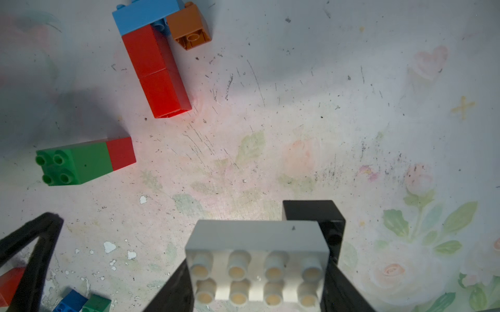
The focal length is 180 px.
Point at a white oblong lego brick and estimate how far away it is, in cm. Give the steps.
Pixel: (313, 273)
Opposite edges: (308, 257), (314, 282)
Size in pixels = √((314 - 308)² + (282 - 257)²) = 26 px
Physical size ≈ 1.1 cm
Distance from the camera = focal length × physical size / size in pixels = 180 × 1.1 / 26 = 7.6 cm
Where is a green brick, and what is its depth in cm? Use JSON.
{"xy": [73, 164], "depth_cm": 15.5}
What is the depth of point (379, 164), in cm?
22.7
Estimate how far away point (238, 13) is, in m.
0.193
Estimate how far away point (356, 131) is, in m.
0.219
